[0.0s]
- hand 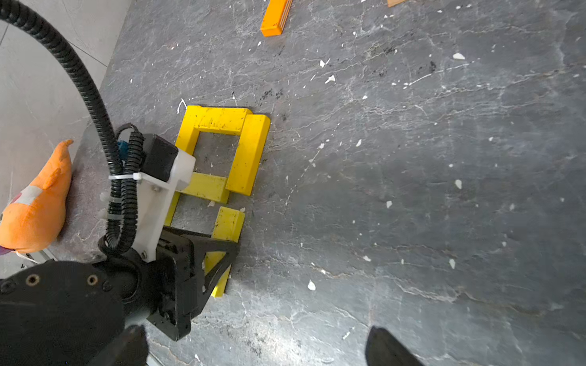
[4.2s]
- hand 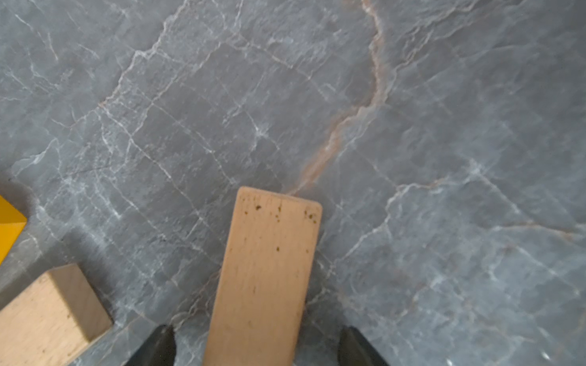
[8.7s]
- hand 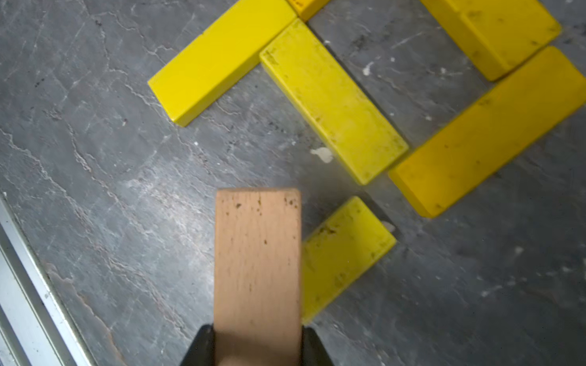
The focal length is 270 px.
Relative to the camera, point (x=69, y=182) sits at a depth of 0.160 meters.
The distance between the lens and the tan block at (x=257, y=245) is 0.082 meters.
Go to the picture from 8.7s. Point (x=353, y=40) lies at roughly 0.159 meters from the camera.
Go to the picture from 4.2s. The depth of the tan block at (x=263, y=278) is 0.086 meters.
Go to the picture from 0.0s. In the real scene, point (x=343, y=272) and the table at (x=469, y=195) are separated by 0.111 meters, point to point.
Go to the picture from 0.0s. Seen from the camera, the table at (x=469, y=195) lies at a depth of 0.217 meters.
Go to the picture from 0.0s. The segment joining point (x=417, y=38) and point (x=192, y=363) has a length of 0.389 meters.
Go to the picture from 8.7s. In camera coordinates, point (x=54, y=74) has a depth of 0.163 meters.
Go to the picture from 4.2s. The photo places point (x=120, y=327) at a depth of 0.098 meters.
